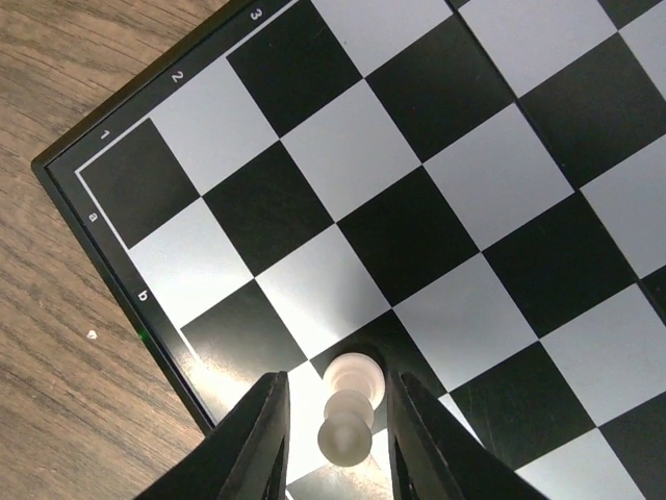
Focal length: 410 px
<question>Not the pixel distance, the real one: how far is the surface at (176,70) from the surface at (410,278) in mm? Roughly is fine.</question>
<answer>100</answer>
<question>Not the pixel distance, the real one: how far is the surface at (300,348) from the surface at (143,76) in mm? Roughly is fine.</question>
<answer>103</answer>
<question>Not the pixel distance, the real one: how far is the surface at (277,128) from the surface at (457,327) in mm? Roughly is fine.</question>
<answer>83</answer>
